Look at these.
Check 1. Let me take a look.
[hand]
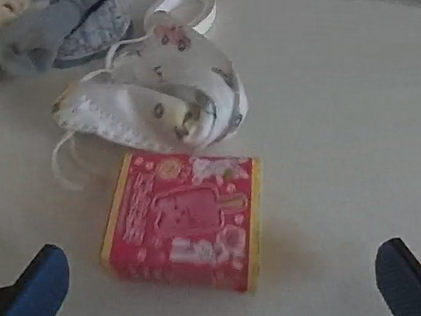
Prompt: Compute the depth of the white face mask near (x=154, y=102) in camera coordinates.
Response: 0.146 metres

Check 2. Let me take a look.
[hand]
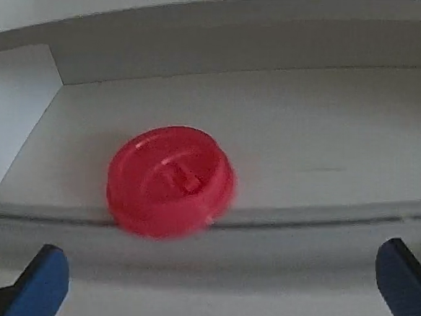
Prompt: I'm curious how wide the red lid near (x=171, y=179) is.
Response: 0.082 metres

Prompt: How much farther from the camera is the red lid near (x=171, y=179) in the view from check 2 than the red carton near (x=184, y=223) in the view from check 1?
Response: 0.109 metres

